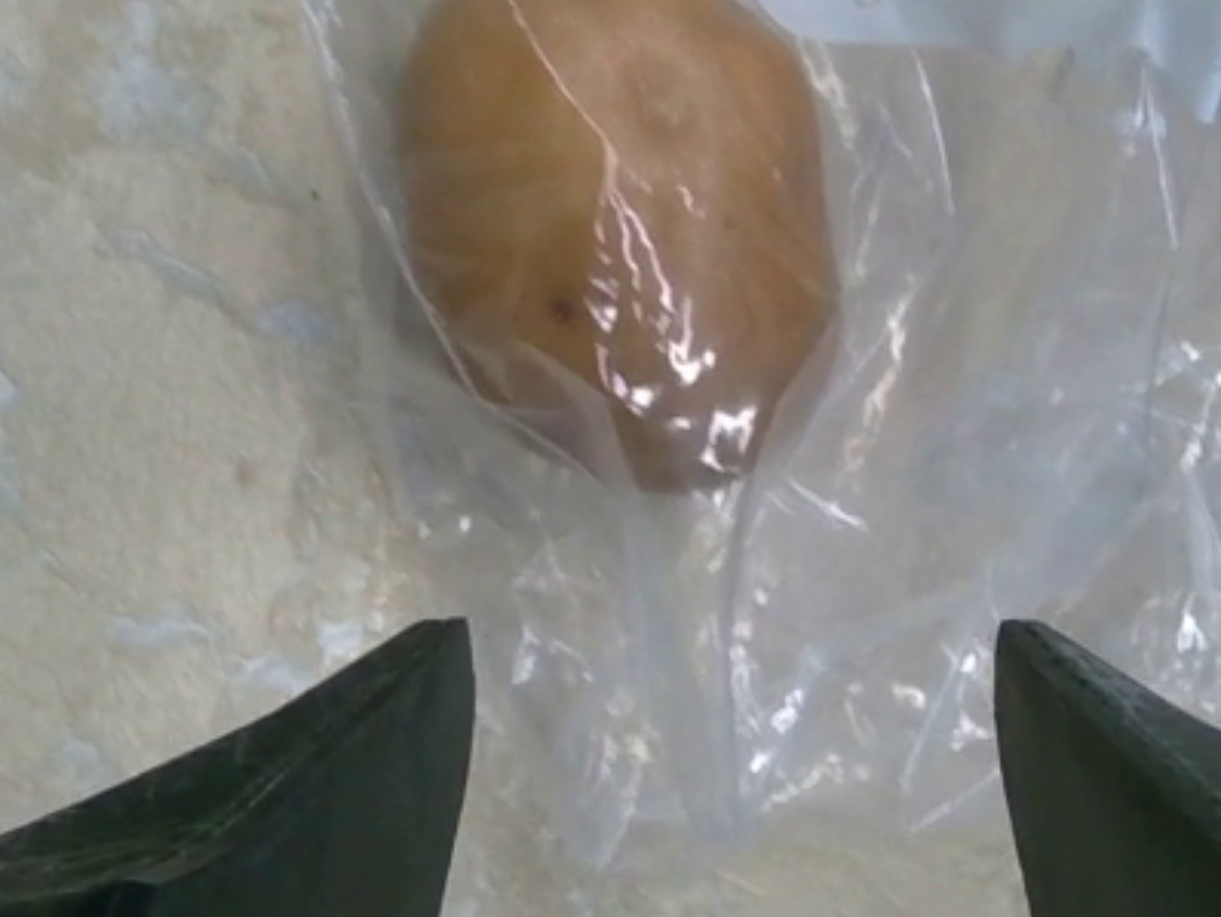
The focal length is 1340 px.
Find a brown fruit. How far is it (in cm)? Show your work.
Pixel: (608, 111)
Edges: (408, 228), (820, 182)
Size in pixels = sqrt((820 - 408)^2 + (228 - 182)^2) = 415 px
Actual size ≈ 6.1 cm
Depth = focal length * actual size / size in pixels = 1340 * 6.1 / 415 = 19.7 cm
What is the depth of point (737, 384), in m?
0.195
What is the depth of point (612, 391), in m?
0.187
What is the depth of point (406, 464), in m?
0.232
